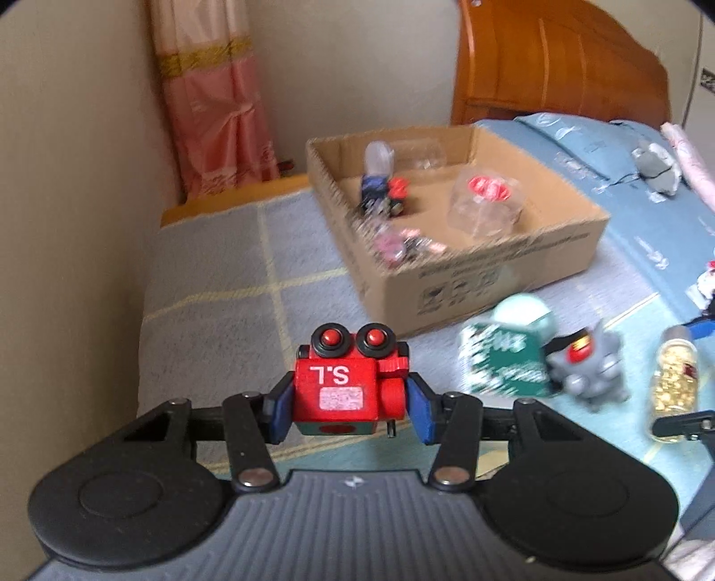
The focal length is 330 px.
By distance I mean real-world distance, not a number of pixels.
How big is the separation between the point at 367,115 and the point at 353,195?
34.72 inches

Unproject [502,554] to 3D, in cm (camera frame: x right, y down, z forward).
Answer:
(2.4, 4.1, 3.8)

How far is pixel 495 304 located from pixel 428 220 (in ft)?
0.38

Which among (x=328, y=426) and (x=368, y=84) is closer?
(x=328, y=426)

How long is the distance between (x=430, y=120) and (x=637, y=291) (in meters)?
1.10

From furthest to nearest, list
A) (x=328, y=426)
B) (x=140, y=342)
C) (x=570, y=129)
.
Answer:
(x=570, y=129) → (x=140, y=342) → (x=328, y=426)

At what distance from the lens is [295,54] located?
83.1cm

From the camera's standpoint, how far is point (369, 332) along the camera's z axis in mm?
143

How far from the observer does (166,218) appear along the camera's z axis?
37.9 centimetres

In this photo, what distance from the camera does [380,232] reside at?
0.895ft

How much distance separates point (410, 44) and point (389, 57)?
98 millimetres

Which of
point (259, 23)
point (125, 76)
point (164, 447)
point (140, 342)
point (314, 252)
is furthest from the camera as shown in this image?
point (259, 23)

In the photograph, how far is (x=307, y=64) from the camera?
2.854 feet

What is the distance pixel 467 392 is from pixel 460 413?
0.340ft

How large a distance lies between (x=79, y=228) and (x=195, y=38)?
0.50 m

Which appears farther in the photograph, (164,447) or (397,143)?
(397,143)

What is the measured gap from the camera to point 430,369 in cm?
24.1

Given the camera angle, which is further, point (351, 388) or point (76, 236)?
point (76, 236)

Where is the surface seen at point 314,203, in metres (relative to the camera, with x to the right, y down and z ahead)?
(-0.047, -0.116, 0.386)

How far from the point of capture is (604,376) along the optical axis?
0.17 meters

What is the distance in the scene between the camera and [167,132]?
644 millimetres

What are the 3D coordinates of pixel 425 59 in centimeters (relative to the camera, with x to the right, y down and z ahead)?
(25.8, -86.7, 94.9)

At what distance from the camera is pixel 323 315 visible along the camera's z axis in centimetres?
27.5
